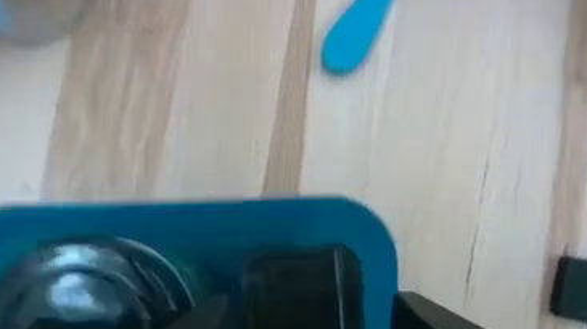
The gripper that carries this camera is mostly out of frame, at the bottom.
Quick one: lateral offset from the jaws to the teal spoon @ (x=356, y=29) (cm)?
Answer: Right 2.5cm
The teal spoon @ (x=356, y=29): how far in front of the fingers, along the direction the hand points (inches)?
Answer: 5.4in
